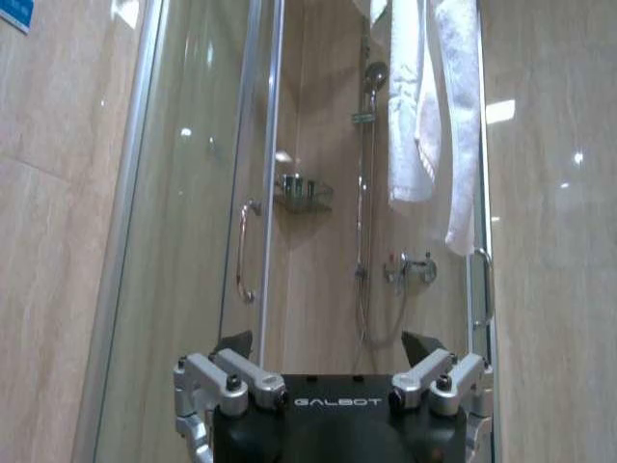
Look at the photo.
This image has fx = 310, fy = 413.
For this image, determine the depth of the point at (368, 170). I need it in centimeters.

136.6cm.

For this image, determine the depth of the point at (537, 176). I need it in centimeters.

106.7cm.

For this image, determine the depth of the point at (223, 291). I need it in centimeters.

58.8cm.

For this image, determine the depth of the point at (43, 302). I need it in centimeters.

64.3cm.

For this image, determine the depth of the point at (164, 124). I need it in centimeters.

77.0cm.

For this image, determine the depth of the point at (577, 198). I need it in centimeters.

99.6cm.

